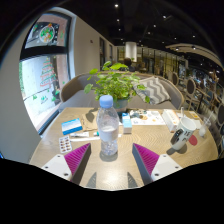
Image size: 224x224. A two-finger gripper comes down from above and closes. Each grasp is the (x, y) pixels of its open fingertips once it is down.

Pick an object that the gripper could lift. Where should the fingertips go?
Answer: [[119, 125], [132, 125]]

